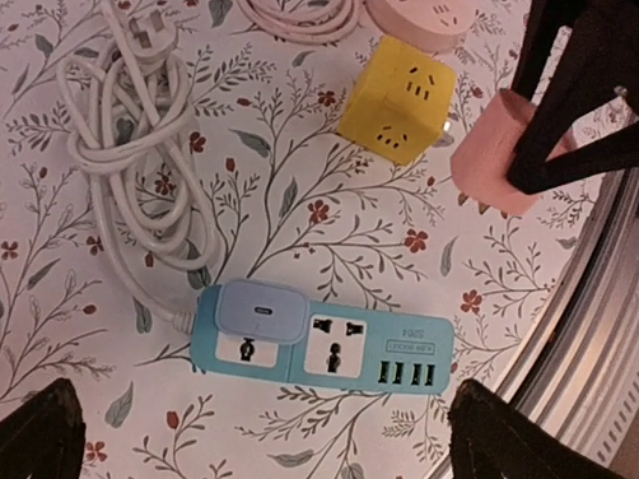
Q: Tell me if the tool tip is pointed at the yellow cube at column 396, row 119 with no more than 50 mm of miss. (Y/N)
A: N
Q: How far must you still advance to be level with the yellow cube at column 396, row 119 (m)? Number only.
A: 0.19
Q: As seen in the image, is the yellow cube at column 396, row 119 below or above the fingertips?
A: above
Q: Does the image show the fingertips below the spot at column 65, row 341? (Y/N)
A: Y
